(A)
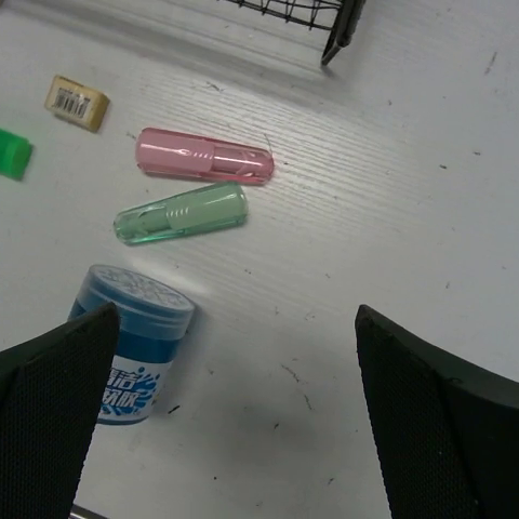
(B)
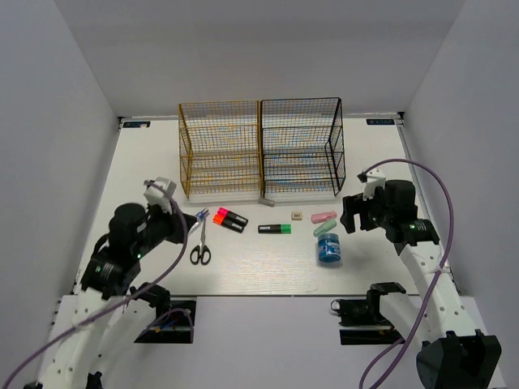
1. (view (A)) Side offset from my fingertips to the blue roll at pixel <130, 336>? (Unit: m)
0.057 left
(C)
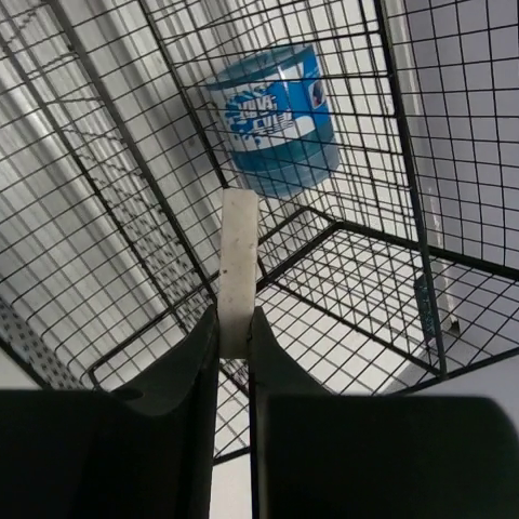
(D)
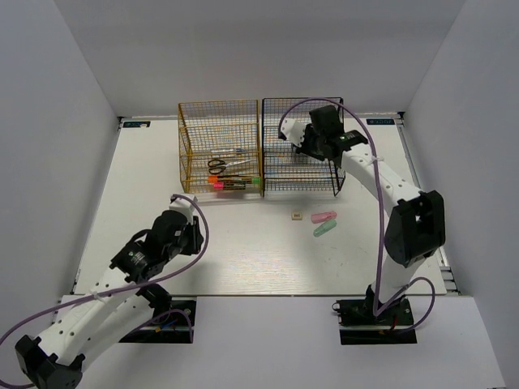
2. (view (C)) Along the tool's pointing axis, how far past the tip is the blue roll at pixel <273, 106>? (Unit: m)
0.123
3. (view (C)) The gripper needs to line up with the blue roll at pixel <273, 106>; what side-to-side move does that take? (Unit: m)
0.016 right
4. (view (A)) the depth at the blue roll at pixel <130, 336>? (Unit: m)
0.217
